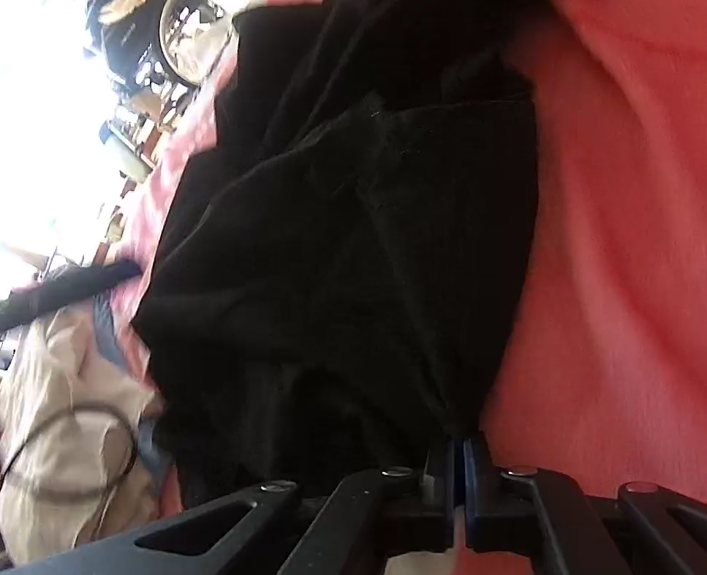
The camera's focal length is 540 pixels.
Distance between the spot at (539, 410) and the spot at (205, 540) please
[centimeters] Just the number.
12.2
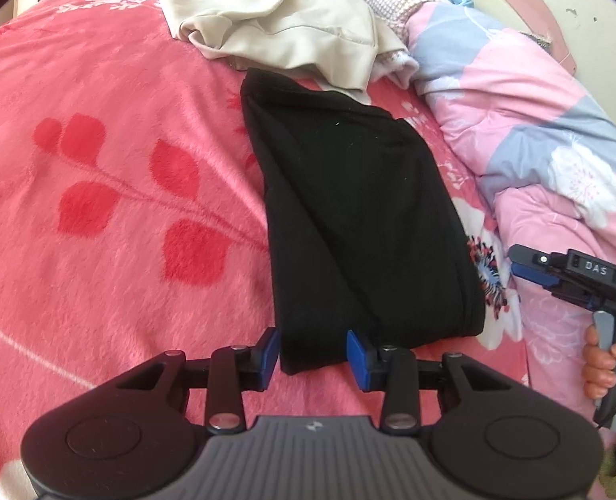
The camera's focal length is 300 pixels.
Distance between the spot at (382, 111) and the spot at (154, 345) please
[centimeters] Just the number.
31.9
